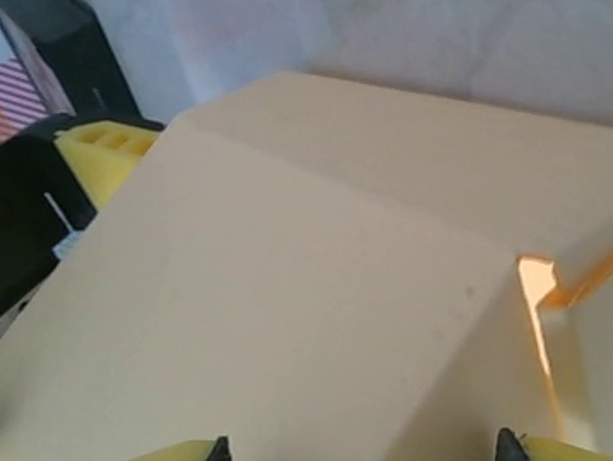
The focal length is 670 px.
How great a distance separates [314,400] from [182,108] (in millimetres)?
301

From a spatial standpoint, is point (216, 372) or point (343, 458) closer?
point (343, 458)

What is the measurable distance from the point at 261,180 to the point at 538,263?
0.226 feet

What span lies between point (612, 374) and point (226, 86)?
0.738 feet

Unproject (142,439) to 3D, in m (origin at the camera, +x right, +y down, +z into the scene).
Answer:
(-0.029, 0.037, 0.122)

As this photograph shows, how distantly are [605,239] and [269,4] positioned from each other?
0.488 ft

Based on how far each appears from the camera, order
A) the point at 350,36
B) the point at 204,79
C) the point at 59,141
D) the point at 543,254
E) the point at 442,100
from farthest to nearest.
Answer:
the point at 204,79 > the point at 59,141 > the point at 350,36 > the point at 442,100 > the point at 543,254

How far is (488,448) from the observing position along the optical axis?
9.9 cm

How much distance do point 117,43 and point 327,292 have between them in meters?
0.363

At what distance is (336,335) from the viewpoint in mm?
105

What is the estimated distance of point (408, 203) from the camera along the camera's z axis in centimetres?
11.2

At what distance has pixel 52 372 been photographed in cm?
15.6

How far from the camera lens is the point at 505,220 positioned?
0.100 meters

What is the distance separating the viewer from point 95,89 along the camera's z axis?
0.457 m

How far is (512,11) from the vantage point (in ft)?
0.402

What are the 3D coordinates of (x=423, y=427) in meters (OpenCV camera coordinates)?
(0.016, 0.027, 0.090)

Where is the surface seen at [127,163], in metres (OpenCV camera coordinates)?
(-0.059, -0.022, 0.228)

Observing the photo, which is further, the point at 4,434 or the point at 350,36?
the point at 350,36

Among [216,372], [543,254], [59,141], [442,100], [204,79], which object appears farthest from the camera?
[204,79]

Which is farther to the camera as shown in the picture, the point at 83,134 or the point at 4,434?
the point at 83,134

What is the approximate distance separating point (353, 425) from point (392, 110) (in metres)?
0.080

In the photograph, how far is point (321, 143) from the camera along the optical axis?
0.146m

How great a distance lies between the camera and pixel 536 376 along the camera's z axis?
10.0 cm
